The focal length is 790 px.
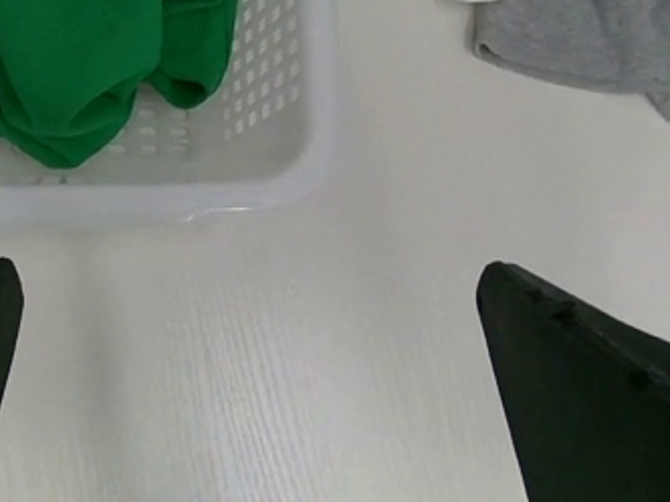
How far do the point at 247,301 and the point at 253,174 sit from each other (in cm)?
9.3

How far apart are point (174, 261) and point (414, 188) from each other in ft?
0.456

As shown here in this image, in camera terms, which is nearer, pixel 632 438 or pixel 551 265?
pixel 632 438

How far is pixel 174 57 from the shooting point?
14.28 inches

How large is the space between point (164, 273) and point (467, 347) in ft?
0.550

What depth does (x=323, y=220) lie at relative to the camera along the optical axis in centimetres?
42.1

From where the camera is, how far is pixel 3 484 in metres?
0.356

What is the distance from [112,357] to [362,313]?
5.13 inches

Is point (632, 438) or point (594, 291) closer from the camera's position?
point (632, 438)

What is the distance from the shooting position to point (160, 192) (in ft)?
0.962

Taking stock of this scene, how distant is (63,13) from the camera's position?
1.049ft

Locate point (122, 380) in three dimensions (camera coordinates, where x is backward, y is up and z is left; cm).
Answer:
(-37.8, -6.2, 10.3)

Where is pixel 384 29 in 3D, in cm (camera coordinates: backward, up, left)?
(-44.8, 12.8, -2.8)

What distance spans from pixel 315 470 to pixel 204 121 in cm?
18.4

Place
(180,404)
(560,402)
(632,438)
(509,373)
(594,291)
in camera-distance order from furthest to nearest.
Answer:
(594,291) → (180,404) → (509,373) → (560,402) → (632,438)

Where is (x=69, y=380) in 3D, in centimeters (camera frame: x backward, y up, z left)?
(-37.0, -6.1, 12.6)

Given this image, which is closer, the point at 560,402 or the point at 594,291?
the point at 560,402

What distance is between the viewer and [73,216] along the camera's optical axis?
0.283 meters

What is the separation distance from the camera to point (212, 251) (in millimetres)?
400

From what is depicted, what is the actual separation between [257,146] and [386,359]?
13.8cm

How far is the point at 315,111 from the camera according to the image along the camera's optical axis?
31.9 centimetres

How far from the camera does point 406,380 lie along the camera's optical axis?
0.425m

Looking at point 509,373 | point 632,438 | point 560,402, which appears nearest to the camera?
point 632,438
